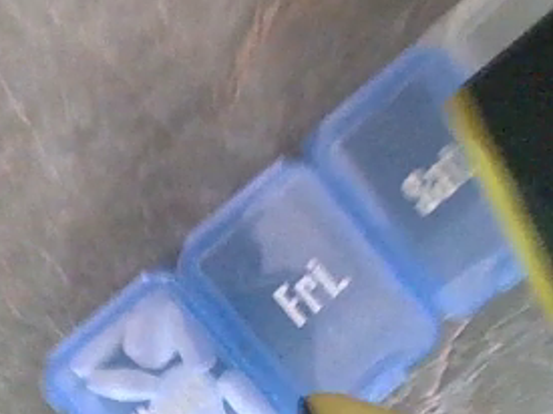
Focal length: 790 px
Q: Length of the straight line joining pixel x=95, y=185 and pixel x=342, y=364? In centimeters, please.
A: about 5.5 cm
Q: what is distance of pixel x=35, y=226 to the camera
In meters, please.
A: about 0.145 m
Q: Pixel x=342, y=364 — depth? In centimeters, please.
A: about 13.1 cm
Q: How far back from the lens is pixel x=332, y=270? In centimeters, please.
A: about 13.0 cm
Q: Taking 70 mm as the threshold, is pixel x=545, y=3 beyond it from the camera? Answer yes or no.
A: yes
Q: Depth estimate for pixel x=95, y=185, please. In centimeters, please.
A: about 14.6 cm
